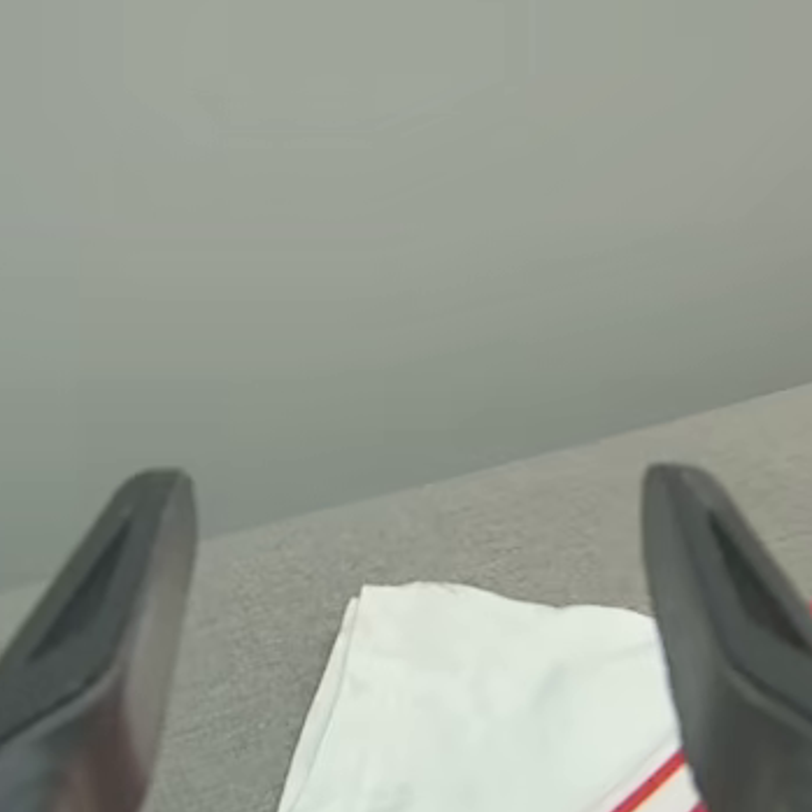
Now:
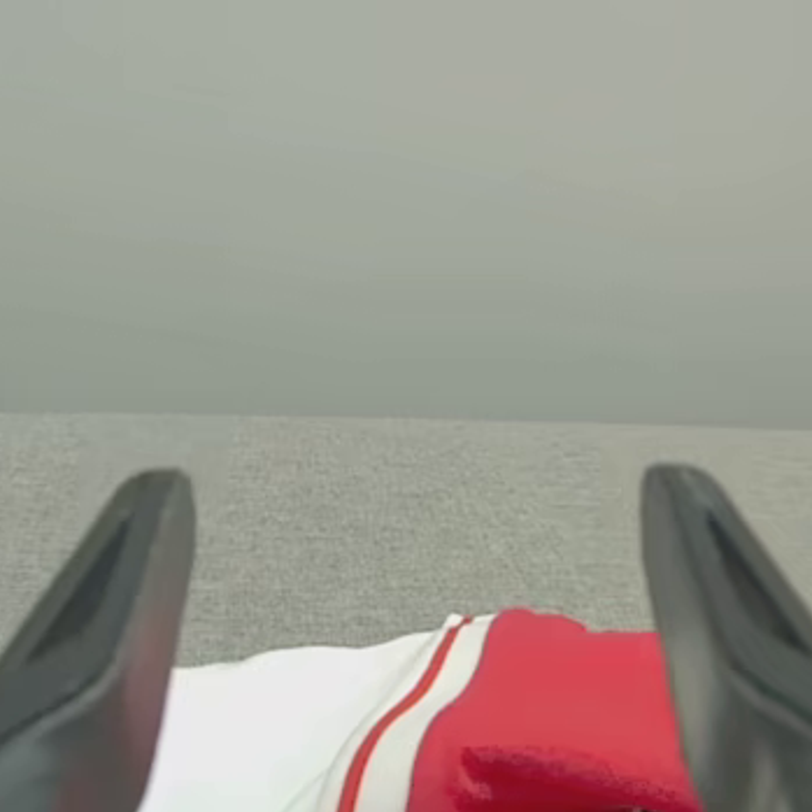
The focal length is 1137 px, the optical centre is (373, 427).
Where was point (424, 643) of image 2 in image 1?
out of view
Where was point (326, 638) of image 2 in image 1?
out of view
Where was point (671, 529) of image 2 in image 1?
on the gripper
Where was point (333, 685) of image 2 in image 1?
out of view
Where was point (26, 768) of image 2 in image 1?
on the gripper
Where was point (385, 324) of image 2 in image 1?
out of view
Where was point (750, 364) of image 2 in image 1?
[423, 367]
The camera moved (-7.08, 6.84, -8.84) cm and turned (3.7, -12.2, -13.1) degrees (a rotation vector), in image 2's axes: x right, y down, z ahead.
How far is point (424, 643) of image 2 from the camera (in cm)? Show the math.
Same point in image 1: out of view, so can't triangulate
Depth by eye: about 31.5 cm
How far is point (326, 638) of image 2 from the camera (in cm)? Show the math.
Same point in image 1: out of view, so can't triangulate
Depth by eye: about 32.3 cm
